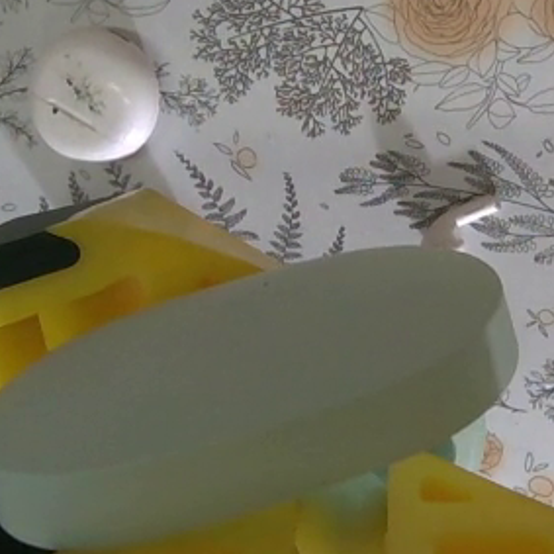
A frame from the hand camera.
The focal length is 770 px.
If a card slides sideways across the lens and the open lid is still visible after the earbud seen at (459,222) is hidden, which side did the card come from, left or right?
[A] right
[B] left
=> [A]
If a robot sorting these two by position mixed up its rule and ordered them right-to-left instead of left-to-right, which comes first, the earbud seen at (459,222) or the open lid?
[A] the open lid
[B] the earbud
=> [B]
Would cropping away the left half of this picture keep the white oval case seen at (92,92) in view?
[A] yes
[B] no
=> [B]
